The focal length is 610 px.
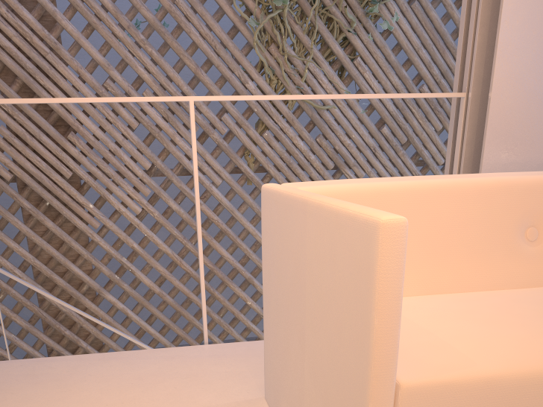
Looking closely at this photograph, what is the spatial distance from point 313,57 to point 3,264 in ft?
4.97

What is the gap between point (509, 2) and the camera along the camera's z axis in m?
1.34

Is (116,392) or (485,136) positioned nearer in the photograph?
(116,392)

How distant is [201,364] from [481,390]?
29.5 inches

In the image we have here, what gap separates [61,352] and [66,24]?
1.22 metres

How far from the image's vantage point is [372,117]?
4457 mm

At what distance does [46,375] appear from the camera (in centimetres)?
117

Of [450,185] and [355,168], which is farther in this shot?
[355,168]

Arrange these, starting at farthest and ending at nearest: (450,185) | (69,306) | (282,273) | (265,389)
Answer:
(69,306), (265,389), (450,185), (282,273)

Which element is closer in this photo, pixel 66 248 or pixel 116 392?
pixel 116 392

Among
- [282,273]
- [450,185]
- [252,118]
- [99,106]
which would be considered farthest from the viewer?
[252,118]

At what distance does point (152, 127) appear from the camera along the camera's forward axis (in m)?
2.70

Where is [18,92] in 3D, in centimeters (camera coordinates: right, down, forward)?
(-96, -39, 263)

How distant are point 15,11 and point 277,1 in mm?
956

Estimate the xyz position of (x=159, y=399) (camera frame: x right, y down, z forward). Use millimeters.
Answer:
(-197, 324, 1038)

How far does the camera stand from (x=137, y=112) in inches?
106

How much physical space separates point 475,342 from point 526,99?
84 cm

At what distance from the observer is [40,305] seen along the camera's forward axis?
266 centimetres

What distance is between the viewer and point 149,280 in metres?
2.73

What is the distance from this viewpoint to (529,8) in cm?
135

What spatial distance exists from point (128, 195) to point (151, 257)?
260mm

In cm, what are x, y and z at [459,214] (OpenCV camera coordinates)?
(27, 2, 94)

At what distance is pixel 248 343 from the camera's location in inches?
53.8
